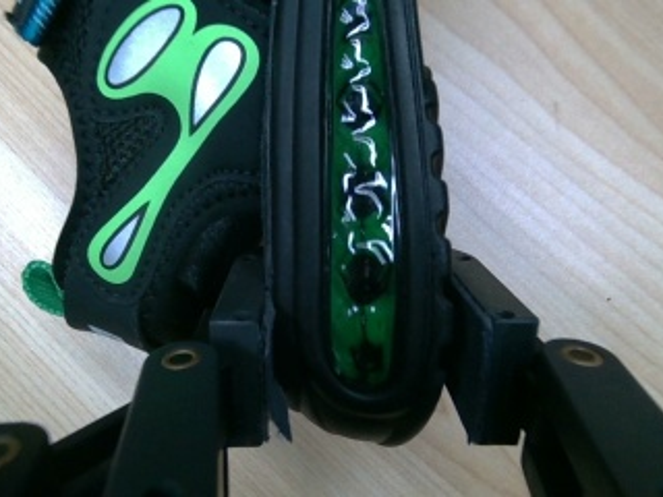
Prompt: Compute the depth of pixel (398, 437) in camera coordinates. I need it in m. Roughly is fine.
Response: 0.08 m

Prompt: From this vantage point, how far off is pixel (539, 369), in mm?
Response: 69 mm

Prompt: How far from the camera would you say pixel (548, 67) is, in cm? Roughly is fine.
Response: 16 cm

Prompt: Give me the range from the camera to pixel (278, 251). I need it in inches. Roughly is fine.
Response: 3 in

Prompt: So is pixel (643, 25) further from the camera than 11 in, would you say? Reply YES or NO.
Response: NO

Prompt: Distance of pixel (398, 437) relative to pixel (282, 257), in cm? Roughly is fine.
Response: 4 cm

